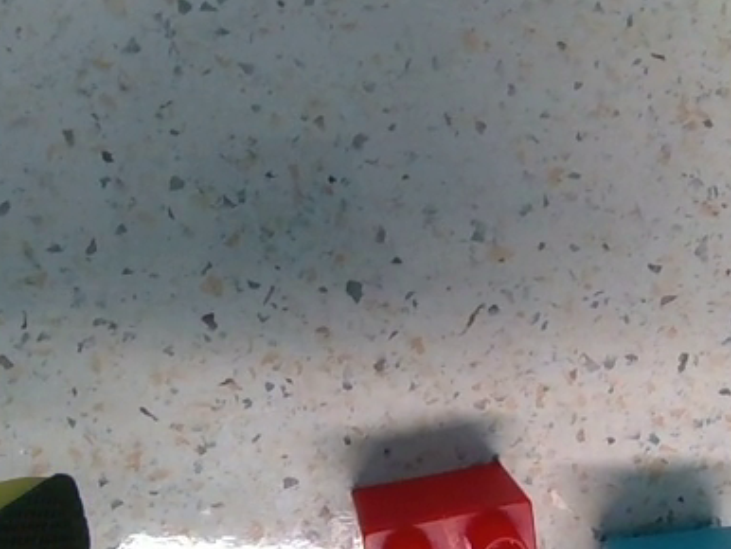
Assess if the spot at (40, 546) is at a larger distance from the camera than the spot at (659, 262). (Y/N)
N
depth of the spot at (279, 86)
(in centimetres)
13.9 cm
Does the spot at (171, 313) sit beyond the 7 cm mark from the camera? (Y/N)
Y
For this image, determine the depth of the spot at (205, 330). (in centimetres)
14.3 cm
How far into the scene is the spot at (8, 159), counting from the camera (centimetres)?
13.5 cm
